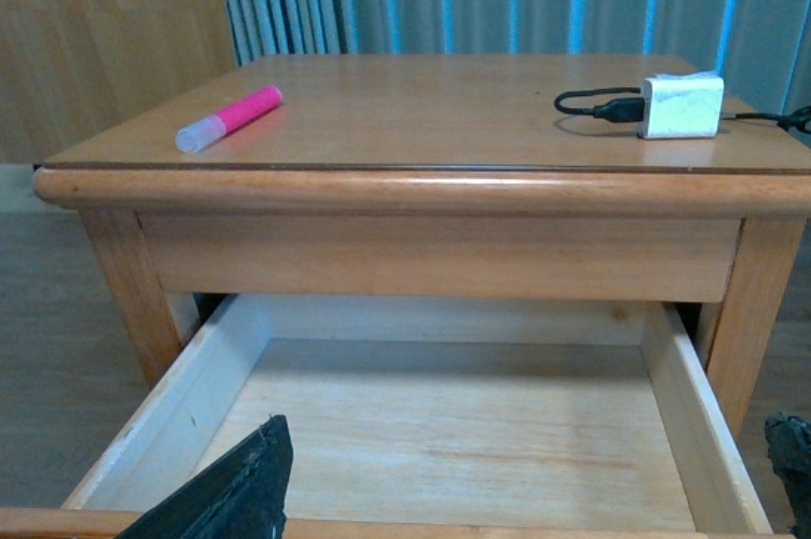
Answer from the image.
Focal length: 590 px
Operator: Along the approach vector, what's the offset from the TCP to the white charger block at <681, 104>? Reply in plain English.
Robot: 31.1 centimeters from the fingertips.
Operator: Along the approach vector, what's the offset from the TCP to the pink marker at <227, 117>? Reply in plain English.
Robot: 33.3 centimeters from the fingertips.
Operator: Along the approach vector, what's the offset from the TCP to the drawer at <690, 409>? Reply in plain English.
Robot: 21.9 centimeters from the fingertips.
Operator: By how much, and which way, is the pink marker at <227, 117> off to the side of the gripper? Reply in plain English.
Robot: 17.9 centimeters left or so.
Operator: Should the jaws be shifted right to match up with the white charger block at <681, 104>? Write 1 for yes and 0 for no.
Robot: 1
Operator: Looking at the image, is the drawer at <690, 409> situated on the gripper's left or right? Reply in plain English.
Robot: Right.
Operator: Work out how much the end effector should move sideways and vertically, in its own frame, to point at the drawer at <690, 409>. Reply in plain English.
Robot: You'd move 13.0 centimeters right and 18.4 centimeters down.
